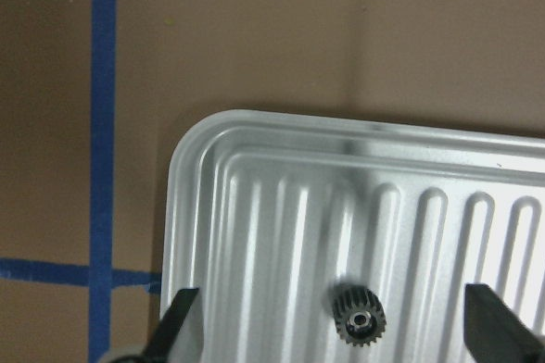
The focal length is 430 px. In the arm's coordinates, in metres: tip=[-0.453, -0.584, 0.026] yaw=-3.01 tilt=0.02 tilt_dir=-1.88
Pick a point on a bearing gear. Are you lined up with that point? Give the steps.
Bearing gear: at (359, 316)
Going straight down, the gripper lands at: (324, 265)
Gap right in the image ≈ 0.014 m
Gap up in the image ≈ -0.021 m
Image right, in the arm's axes = (cos(yaw), sin(yaw)) = (cos(-3.01), sin(-3.01)) = (-0.991, -0.131)
Image up, in the arm's axes = (-sin(yaw), cos(yaw)) = (0.131, -0.991)
Move = gap right × image right + gap up × image up = 0.014 × (-0.991, -0.131) + (-0.021) × (0.131, -0.991) = (-0.017, 0.019) m
Goal = tip + move = (-0.453, -0.584) + (-0.017, 0.019) = (-0.470, -0.565) m
Length of the move = √((-0.017)² + 0.019²) = 0.025 m
Lined up (within 0.02 m)? 0.025 ≥ 0.02, so no
